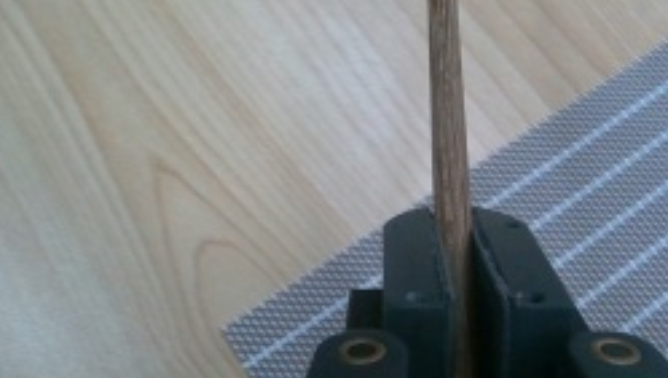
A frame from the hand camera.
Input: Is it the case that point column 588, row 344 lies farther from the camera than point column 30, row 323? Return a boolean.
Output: false
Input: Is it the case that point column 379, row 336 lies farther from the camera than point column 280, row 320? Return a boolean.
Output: false
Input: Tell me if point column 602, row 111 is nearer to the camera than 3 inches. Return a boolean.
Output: false
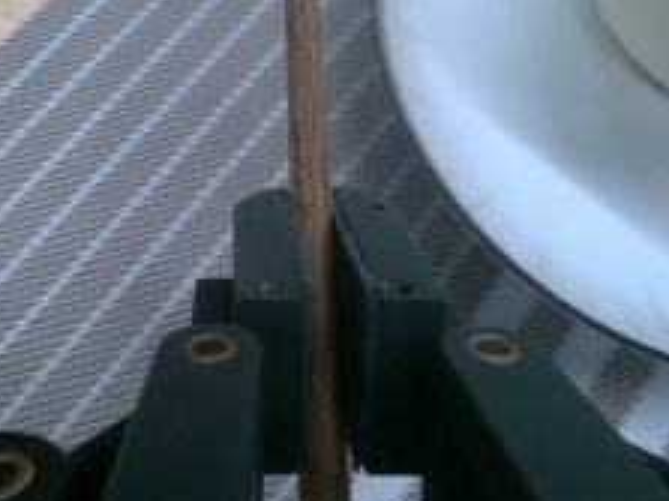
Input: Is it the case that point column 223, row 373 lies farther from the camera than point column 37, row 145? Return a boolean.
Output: false
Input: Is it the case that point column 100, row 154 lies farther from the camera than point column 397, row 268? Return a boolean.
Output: true
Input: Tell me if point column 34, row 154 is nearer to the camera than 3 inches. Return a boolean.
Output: false
